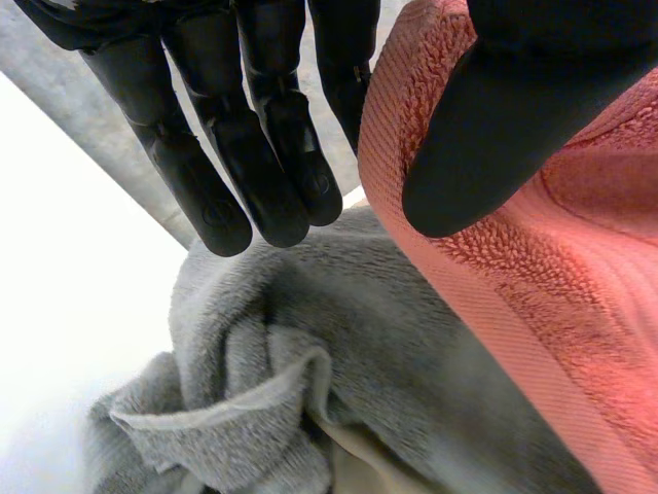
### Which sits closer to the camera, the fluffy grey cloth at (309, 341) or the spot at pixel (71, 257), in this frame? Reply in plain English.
It's the fluffy grey cloth at (309, 341).

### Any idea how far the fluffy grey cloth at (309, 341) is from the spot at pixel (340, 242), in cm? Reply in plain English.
They're about 5.1 cm apart.

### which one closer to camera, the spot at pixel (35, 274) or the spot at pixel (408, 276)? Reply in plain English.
The spot at pixel (408, 276) is in front.

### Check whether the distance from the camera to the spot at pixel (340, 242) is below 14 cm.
no

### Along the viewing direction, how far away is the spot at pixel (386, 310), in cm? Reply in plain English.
Close to 20.2 cm.

